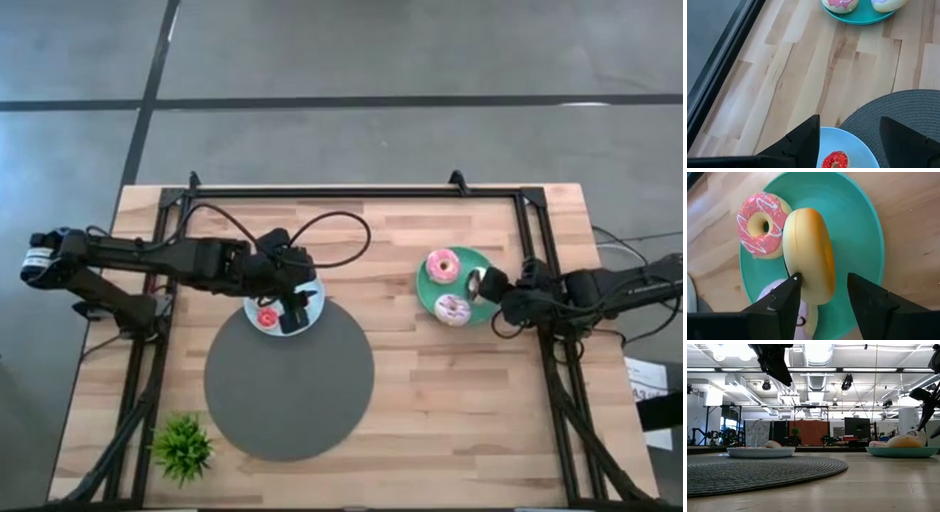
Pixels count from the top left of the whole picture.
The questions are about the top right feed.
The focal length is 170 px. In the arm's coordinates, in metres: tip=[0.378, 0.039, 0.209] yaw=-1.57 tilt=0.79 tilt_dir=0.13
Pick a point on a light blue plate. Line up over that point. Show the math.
Light blue plate: pixel (869, 165)
Spot straight below the gripper: (858, 153)
Error right in the image ~ 0.017 m
Error up in the image ~ -0.019 m
Image right, in the arm's axes = (cos(yaw), sin(yaw)) = (cos(-1.57), sin(-1.57)) = (0.001, -1.000)
Image up, in the arm's axes = (-sin(yaw), cos(yaw)) = (1.000, 0.001)
Move = error right * image right + error up * image up = 0.017 * (0.001, -1.000) + (-0.019) * (1.000, 0.001) = (-0.019, -0.017) m
New position = tip + move = (0.378, 0.039) + (-0.019, -0.017) = (0.359, 0.022) m
Distance to move = sqrt((-0.019)**2 + (-0.017)**2) = 0.025 m
Lined up before the move (within 0.02 m)? 0.025 >= 0.02, so no
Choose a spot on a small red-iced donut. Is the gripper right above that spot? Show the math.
Small red-iced donut: pixel (835, 165)
Spot straight below the gripper: (858, 153)
Error right in the image ~ -0.036 m
Error up in the image ~ -0.019 m
Image right, in the arm's axes = (cos(yaw), sin(yaw)) = (cos(-1.57), sin(-1.57)) = (0.001, -1.000)
Image up, in the arm's axes = (-sin(yaw), cos(yaw)) = (1.000, 0.001)
Move = error right * image right + error up * image up = -0.036 * (0.001, -1.000) + (-0.019) * (1.000, 0.001) = (-0.019, 0.036) m
New position = tip + move = (0.378, 0.039) + (-0.019, 0.036) = (0.359, 0.075) m
Distance to move = sqrt((-0.019)**2 + 0.036**2) = 0.041 m
Lined up (within 0.02 m)? 0.041 >= 0.02, so no
